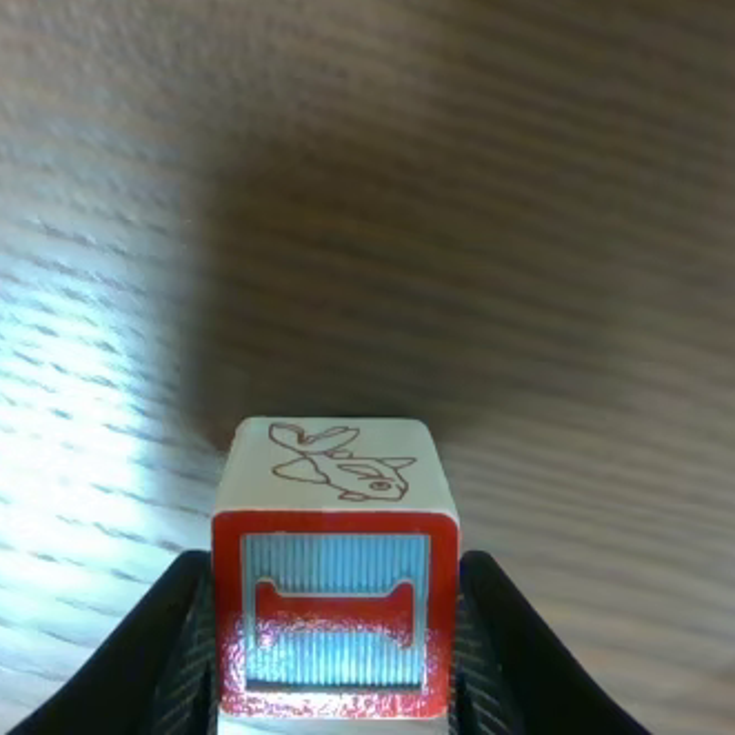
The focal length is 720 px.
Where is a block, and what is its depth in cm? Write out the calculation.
Location: (334, 511)
Edges: (214, 568), (456, 568)
Apparent size = 456 - 214 = 242 px
Actual size ~ 2.8 cm
Distance from the camera = focal length * actual size / apparent size = 720 * 2.8 / 242 = 8.3 cm
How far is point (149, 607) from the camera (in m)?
0.08
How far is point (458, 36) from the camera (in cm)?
10.1
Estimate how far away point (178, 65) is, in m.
0.10
